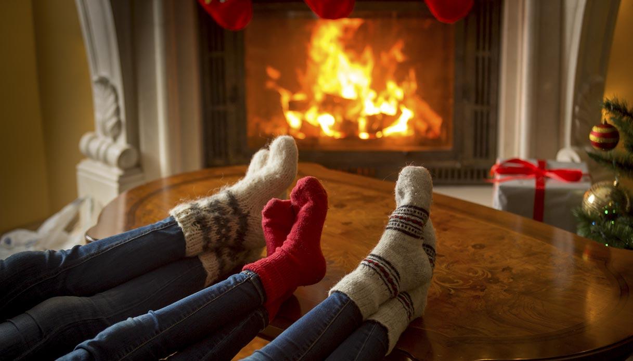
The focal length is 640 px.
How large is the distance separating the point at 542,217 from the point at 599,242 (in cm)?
37

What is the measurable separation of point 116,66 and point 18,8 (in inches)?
18.9

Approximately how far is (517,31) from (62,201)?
2.13m

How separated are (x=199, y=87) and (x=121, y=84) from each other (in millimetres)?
321

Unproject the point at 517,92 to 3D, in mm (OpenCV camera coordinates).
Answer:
(812, -354, 2566)

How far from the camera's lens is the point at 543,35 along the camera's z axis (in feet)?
7.97

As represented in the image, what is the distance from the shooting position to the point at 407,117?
274 cm

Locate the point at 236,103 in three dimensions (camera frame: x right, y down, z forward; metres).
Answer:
(-0.34, -0.33, 2.71)

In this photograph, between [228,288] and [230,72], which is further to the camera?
[230,72]

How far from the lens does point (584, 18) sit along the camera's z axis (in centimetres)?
229

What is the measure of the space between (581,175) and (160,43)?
66.1 inches

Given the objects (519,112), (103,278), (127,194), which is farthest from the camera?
(519,112)

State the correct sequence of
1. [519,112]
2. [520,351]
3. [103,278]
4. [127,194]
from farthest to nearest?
[519,112] > [127,194] > [103,278] > [520,351]

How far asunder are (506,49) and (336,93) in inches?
28.2

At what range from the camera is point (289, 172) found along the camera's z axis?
1.40 meters

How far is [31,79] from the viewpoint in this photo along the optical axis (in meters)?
2.72

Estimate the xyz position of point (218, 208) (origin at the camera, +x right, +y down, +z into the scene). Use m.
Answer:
(-0.20, 0.06, 1.27)

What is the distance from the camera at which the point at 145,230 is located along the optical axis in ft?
3.96

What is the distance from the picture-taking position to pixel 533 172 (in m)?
1.86

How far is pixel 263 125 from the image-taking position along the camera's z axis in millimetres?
2777

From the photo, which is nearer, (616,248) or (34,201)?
(616,248)

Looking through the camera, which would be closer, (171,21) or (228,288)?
(228,288)

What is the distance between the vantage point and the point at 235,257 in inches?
49.7
